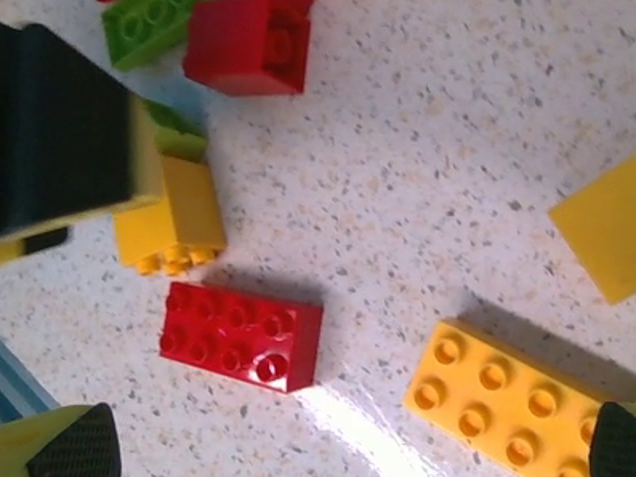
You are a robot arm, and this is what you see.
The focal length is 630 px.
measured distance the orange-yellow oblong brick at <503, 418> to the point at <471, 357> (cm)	2.0
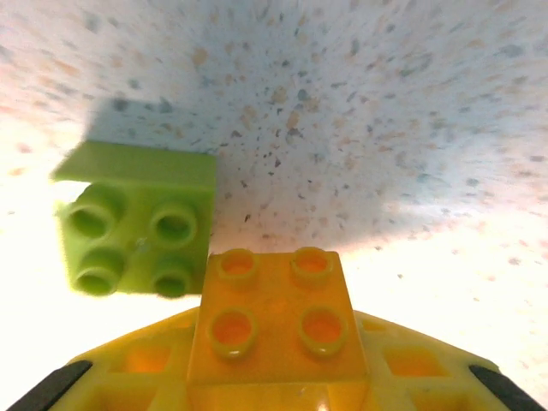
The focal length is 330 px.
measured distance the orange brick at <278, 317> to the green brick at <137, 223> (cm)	3.6
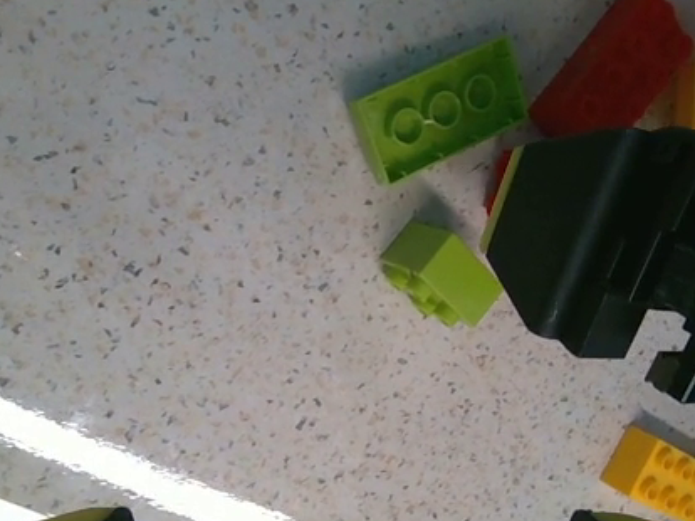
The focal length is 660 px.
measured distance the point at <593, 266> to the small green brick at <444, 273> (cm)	6.0
